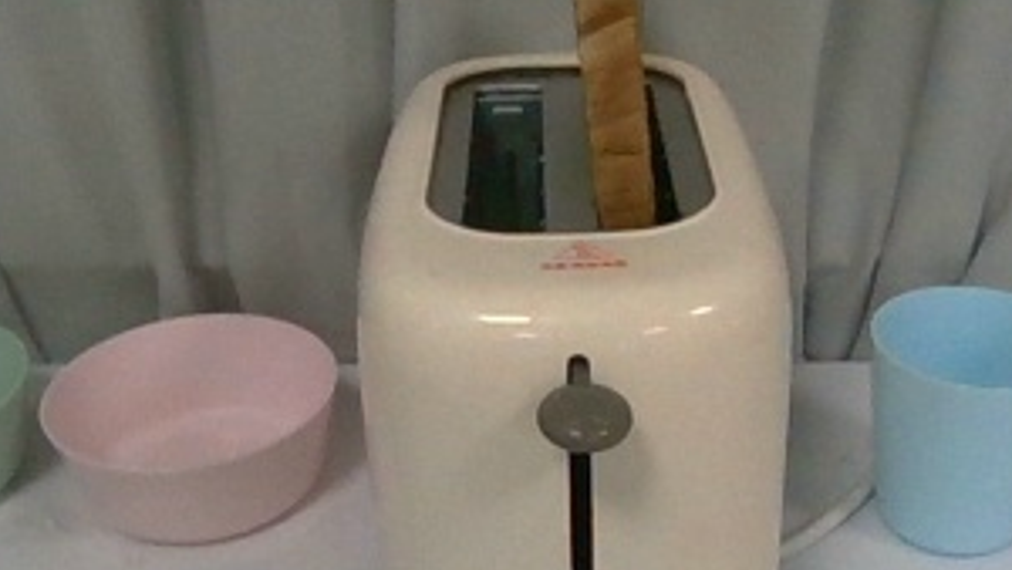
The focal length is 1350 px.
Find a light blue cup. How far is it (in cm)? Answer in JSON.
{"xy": [963, 396], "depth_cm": 46.6}
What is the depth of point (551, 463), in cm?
37.3
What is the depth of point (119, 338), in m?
0.57
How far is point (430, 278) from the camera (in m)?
0.37
